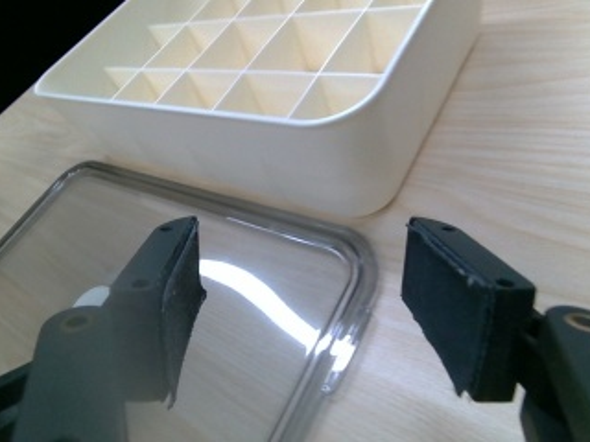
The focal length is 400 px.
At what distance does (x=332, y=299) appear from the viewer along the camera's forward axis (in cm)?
19.6

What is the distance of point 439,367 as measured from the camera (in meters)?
0.164

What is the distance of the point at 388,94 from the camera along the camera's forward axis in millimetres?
167

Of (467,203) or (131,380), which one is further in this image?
(467,203)

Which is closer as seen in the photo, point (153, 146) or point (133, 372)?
point (133, 372)

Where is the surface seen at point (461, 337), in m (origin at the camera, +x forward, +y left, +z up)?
(0.080, -0.032, -0.023)

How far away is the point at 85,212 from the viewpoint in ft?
1.015

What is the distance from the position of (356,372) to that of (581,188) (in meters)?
0.132

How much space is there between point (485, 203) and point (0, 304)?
1.067ft

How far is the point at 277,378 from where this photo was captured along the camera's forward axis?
0.182 meters

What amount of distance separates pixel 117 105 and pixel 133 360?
200 millimetres

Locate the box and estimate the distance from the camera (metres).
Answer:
[283,102], 0.255 metres

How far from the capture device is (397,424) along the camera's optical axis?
156 millimetres

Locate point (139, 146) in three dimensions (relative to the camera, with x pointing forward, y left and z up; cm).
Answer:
(28.2, 11.3, 5.4)

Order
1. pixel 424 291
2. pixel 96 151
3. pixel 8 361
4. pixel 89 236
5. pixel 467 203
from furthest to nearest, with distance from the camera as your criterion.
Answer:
pixel 96 151
pixel 89 236
pixel 8 361
pixel 467 203
pixel 424 291

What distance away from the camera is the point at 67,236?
11.77 inches

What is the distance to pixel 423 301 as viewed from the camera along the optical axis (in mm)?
95

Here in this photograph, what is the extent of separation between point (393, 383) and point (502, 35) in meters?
0.237
